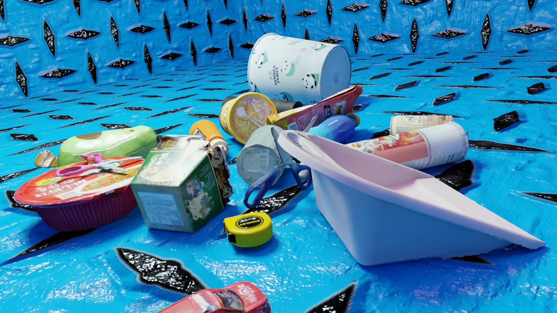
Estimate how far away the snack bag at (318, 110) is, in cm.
87.2
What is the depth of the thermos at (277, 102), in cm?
109.8
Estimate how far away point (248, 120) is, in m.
0.876
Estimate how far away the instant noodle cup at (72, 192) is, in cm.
62.4
